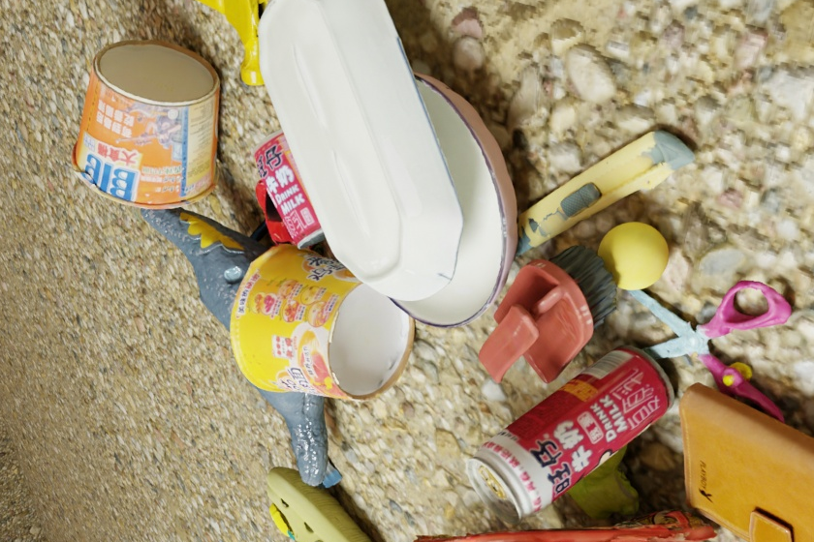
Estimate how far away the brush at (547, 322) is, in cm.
56.7
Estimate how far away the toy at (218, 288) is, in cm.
91.2
